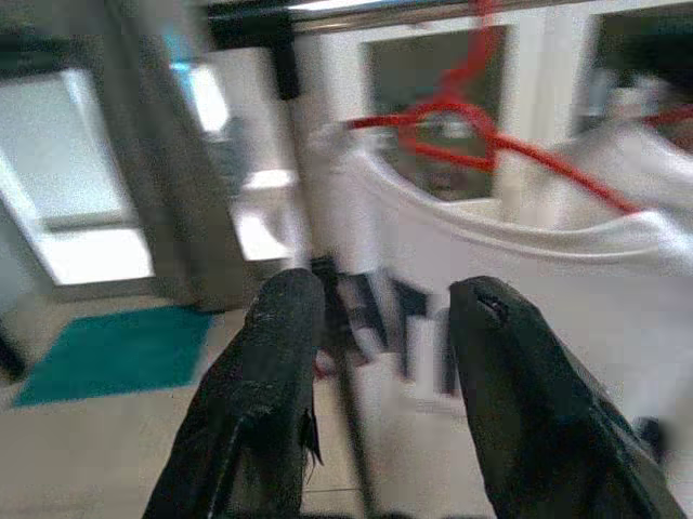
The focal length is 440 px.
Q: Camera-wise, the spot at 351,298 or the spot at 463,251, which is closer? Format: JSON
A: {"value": "spot at 463,251"}
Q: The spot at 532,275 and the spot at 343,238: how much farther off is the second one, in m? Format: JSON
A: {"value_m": 0.111}
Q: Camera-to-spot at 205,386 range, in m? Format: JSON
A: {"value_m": 0.067}
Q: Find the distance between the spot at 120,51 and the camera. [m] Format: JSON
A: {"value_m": 0.907}
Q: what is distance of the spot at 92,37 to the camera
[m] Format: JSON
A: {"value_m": 0.887}
